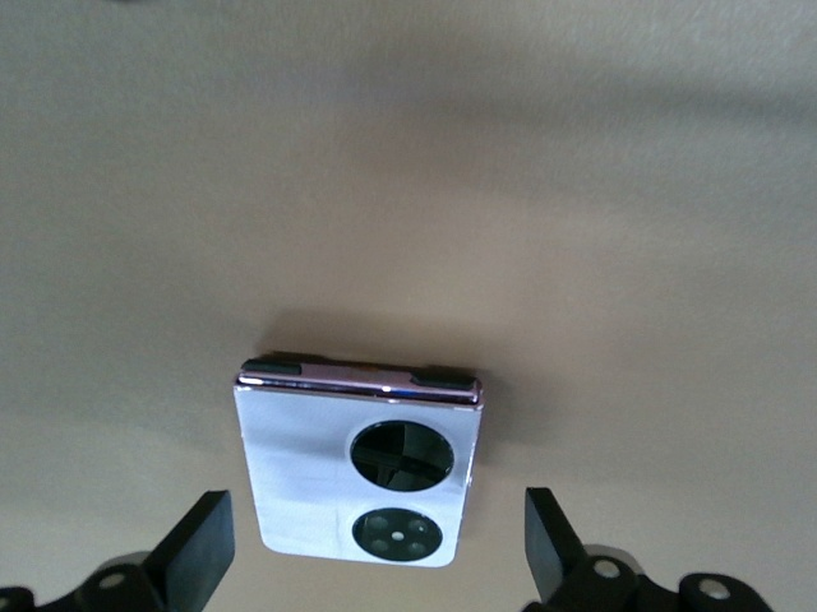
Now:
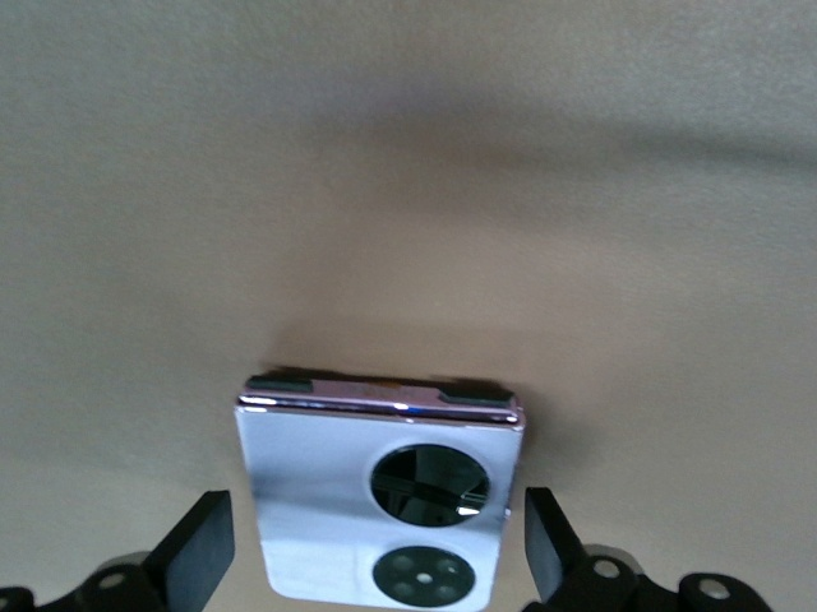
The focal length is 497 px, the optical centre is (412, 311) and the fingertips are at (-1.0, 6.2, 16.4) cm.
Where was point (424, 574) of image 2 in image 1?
[397, 532]
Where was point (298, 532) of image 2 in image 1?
[287, 495]
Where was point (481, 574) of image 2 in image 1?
[447, 533]
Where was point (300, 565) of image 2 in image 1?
[289, 524]
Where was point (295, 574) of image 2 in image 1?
[285, 532]
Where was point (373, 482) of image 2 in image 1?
[353, 452]
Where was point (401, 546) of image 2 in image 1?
[377, 508]
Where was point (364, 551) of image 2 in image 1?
[345, 512]
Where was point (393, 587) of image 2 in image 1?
[371, 543]
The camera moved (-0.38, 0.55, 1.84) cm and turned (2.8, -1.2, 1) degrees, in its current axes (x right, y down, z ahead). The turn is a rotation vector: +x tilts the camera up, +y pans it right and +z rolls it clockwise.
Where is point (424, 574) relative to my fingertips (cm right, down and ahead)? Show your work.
Same point in image 1: (397, 532)
Lens distortion: small
Without the rotation = (397, 532) rotated by (-2.8, 1.2, -1) degrees = (411, 562)
Disparity in x = 411 - 424 = -13 px
Pixels from centre = 411 - 412 = -1 px
Depth = (focal length * move right - pixels from centre * move ahead) / disparity = (497 * (-0.38) - (-1) * 1.84) / (-13) = (-188.86 - (-1.84)) / (-13) = -187.02 / (-13) = 14.4 cm
Right of the camera = (x - centre x) * depth / focal length = (424 - 412) * 14.4 / 497 = 0.3 cm
Down from the camera = (y - centre y) * depth / focal length = (574 - 311) * 14.4 / 497 = 7.6 cm
Offset = (right, down, depth) - fingertips = (0.3, 7.6, 14.4) - (-1.0, 6.2, 16.4) = (1.3, 1.4, -2.0) cm
Would the fingertips close on that exact spot? maybe
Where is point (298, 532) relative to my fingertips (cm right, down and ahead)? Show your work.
Same point in image 1: (287, 495)
Lens distortion: small
Without the rotation = (287, 495) rotated by (-2.8, 1.2, -1) degrees = (299, 524)
Disparity in y = 524 - 532 = -8 px, too small to triangulate
Estimated depth ≈ 14.8 cm
Right of the camera = (x - centre x) * depth / focal length = (298 - 412) * 14.8 / 497 = -3.4 cm
Down from the camera = (y - centre y) * depth / focal length = (532 - 311) * 14.8 / 497 = 6.6 cm
Offset = (right, down, depth) - fingertips = (-3.4, 6.6, 14.8) - (-1.0, 6.2, 16.4) = (-2.4, 0.4, -1.6) cm
Would the fingertips close on that exact spot? maybe
